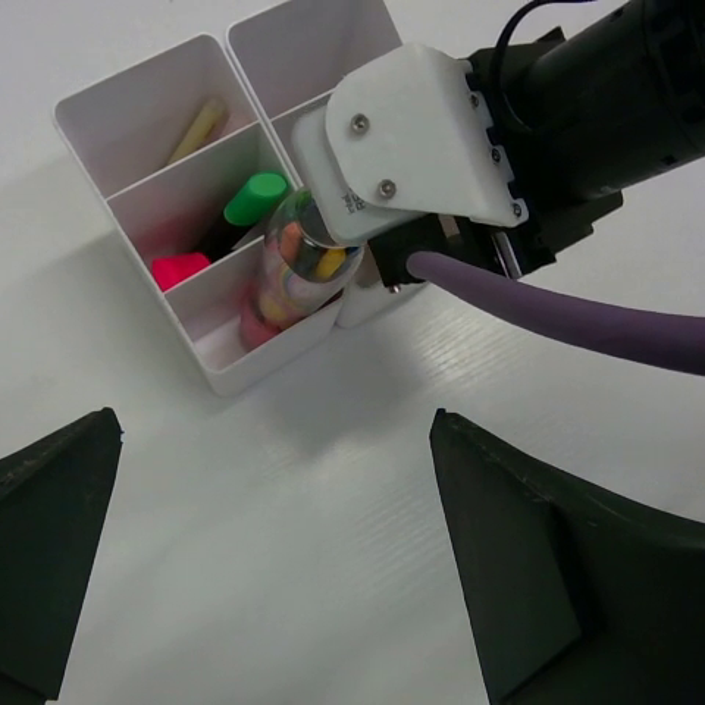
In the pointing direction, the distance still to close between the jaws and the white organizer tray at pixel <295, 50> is 0.27 m.
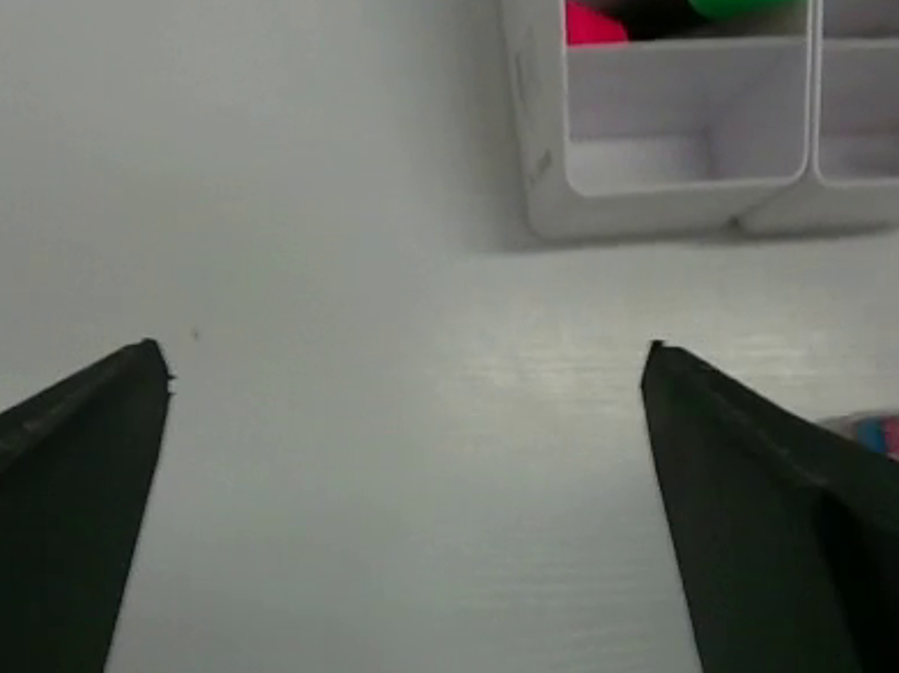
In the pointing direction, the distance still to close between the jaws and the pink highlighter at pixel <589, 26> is 0.20 m.
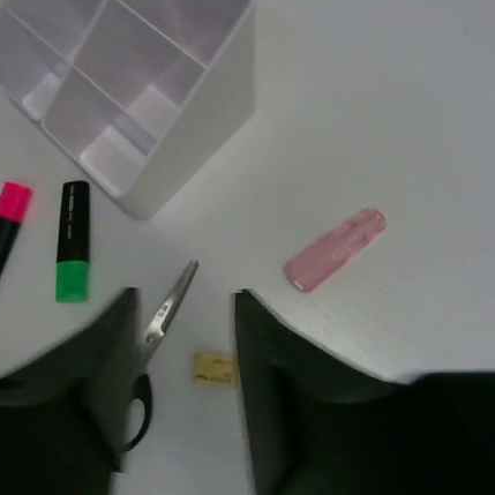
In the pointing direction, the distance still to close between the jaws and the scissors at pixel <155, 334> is 0.09 m.
